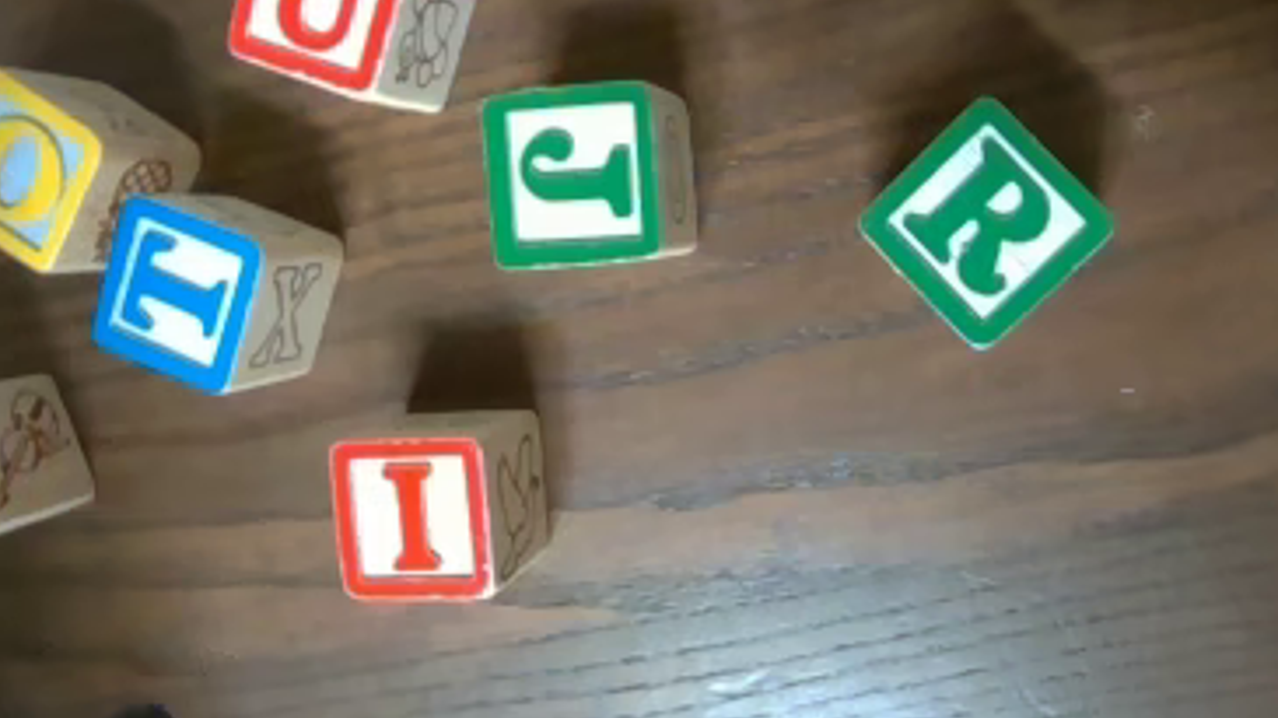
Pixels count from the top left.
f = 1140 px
How far away from the viewer does the block near 589,159 sit, in cm? No need to be exact. -> 19 centimeters
How far away from the viewer does the wooden cube near 435,488 sit, in cm? No need to be exact. -> 20 centimeters
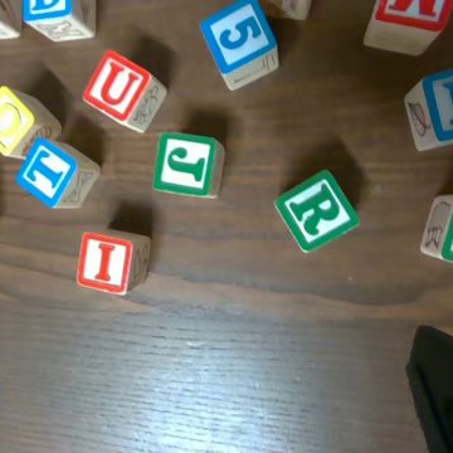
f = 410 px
How far away from the viewer does the wooden cube near 126,93 sit, in cm? No need to be exact. -> 21 centimeters
How far away from the viewer does the yellow-topped cube near 14,120 sit, in cm? No need to be exact. -> 23 centimeters
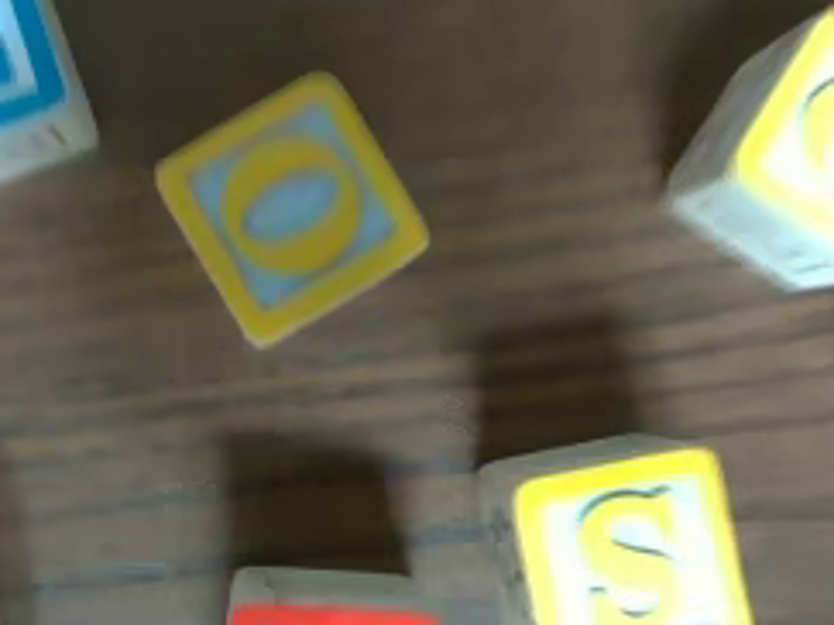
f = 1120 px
How far away from the viewer does the block near 286,197 sit, in cm? No need to be exact. -> 16 centimeters
How far away from the viewer does the yellow-topped cube near 605,513 sit, in cm? No need to be exact. -> 16 centimeters
